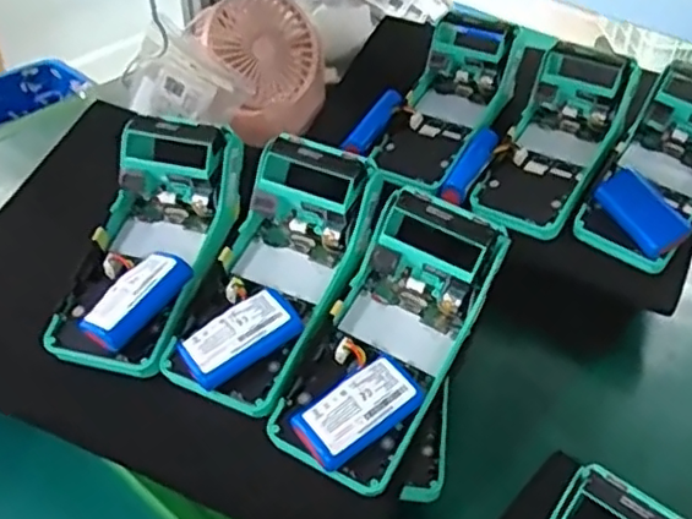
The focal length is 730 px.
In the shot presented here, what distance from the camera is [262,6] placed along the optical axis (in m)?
0.693

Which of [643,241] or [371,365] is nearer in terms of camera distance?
[371,365]

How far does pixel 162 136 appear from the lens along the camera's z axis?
0.489m

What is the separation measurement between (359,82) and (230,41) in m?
0.137

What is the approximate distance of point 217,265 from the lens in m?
0.470

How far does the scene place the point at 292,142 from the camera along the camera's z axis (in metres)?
0.460

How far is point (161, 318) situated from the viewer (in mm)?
443

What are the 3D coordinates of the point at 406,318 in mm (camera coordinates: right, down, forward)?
(38, 37, 458)

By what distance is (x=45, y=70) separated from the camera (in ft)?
3.826

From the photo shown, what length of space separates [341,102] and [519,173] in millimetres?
225

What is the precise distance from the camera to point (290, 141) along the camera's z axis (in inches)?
18.23

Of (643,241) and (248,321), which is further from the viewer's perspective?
(643,241)

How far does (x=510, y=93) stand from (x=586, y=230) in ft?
0.533

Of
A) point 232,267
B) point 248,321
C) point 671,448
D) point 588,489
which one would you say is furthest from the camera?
point 671,448

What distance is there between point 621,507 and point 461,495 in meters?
0.106

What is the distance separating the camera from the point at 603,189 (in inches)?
22.05

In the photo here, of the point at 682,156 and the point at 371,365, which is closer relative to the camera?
the point at 371,365

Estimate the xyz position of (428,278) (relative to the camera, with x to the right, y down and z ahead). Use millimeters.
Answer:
(50, 12, 449)

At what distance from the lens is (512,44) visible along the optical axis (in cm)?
63.5

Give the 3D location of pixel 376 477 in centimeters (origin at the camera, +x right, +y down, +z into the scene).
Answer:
(1.6, 11.6, 38.9)

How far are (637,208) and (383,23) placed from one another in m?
0.338

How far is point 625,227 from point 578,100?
0.417 feet

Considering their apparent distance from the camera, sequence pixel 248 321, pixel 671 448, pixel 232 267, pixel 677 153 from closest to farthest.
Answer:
1. pixel 248 321
2. pixel 232 267
3. pixel 671 448
4. pixel 677 153
